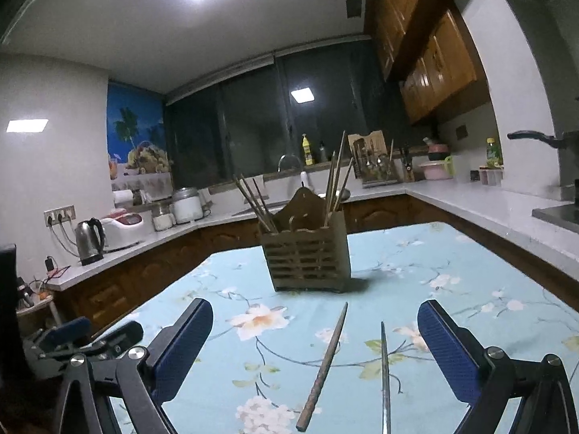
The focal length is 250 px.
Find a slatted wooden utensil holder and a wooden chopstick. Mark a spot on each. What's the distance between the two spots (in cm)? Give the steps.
Slatted wooden utensil holder: pixel (307, 255), depth ≈ 42.5 cm
Wooden chopstick: pixel (304, 417), depth ≈ 17.3 cm
Gap in the image plane ≈ 12.4 cm
Depth gap = 42.5 − 17.3 = 25.2 cm
Total distance = √(gap in the image plane² + depth gap²) = √(12.4² + 25.2²) = 28.1 cm
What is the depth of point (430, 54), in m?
0.99
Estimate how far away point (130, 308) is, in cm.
93.5
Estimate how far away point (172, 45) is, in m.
1.34
